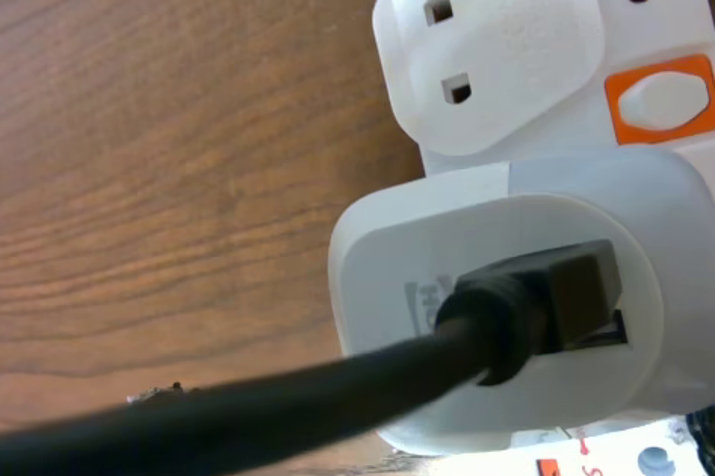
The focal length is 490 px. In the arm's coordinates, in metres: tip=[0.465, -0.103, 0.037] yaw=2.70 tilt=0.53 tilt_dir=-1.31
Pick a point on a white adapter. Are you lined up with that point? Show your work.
White adapter: pixel (473, 216)
Going straight down, the gripper lands at: (422, 416)
Offset right in the picture ≈ 0.013 m
Offset up in the picture ≈ 0.037 m
Picture right, in the arm's axes = (cos(yaw), sin(yaw)) = (cos(2.70), sin(2.70)) = (-0.904, 0.427)
Picture up, in the arm's axes = (-sin(yaw), cos(yaw)) = (-0.427, -0.904)
Move = offset right × picture right + offset up × picture up = 0.013 × (-0.904, 0.427) + 0.037 × (-0.427, -0.904) = (-0.028, -0.028) m
Target = tip + move = (0.465, -0.103) + (-0.028, -0.028) = (0.437, -0.131) m
Distance to move = √((-0.028)² + (-0.028)²) = 0.040 m
Lined up (within 0.02 m)? 0.040 ≥ 0.02, so no
